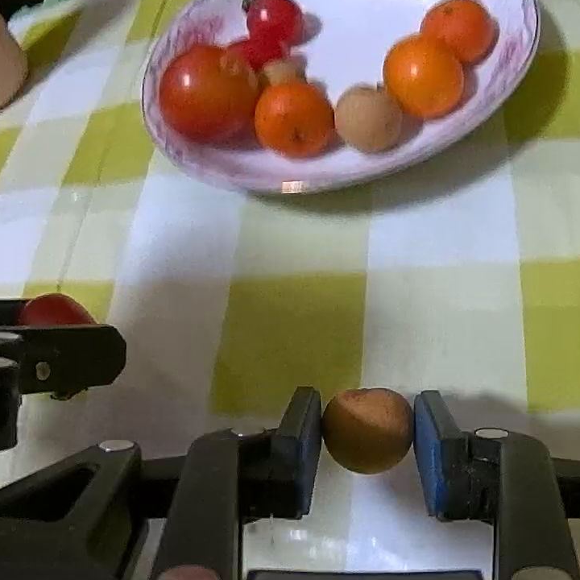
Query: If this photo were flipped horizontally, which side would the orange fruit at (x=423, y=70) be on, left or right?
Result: Left
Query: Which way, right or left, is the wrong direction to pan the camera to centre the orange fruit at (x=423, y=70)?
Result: Left
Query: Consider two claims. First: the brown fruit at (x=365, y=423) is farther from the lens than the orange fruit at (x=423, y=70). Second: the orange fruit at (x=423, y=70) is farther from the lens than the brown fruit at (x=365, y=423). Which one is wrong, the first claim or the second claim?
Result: The first claim
